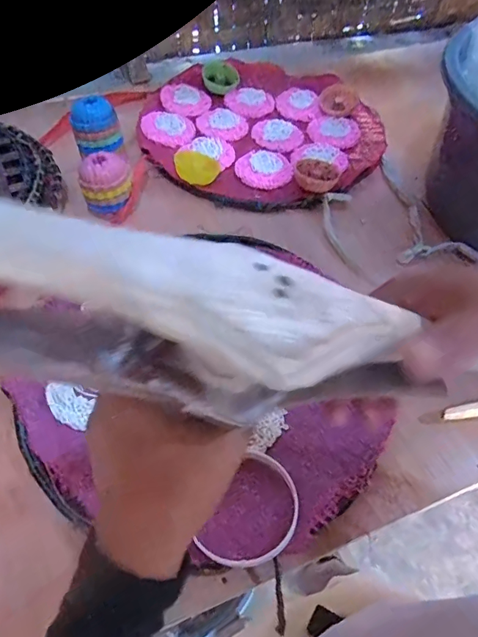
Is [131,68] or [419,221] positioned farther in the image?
[131,68]

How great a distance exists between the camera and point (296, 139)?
65.1 centimetres

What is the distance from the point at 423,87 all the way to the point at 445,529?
1102 millimetres

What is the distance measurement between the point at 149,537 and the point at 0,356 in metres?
0.10

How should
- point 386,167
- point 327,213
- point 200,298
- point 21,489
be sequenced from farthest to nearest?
point 386,167 > point 327,213 > point 21,489 > point 200,298

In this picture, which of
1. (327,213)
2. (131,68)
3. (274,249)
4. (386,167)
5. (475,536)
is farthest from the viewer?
(475,536)

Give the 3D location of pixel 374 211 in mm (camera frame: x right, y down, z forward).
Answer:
(183, -145, 587)

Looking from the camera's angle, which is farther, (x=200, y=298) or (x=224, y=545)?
(x=224, y=545)

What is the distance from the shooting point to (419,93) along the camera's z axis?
748mm

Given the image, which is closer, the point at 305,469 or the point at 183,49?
the point at 305,469

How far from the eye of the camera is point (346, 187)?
59.6 cm

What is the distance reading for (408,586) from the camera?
45.41 inches

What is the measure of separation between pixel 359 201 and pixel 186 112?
0.31 m

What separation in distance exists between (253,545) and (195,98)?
25.25 inches

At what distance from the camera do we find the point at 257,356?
155mm

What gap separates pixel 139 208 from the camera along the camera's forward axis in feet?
1.84

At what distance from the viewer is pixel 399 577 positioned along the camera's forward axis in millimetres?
1163

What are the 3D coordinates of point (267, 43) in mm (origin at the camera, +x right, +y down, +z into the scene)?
(62, -601, 948)

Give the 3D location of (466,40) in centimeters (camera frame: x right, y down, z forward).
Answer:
(27.3, -33.4, 52.1)

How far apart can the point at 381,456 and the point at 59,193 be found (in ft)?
1.58

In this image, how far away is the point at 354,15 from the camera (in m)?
0.95

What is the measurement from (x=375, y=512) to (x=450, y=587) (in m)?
1.03

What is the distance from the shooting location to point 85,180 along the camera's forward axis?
521 millimetres
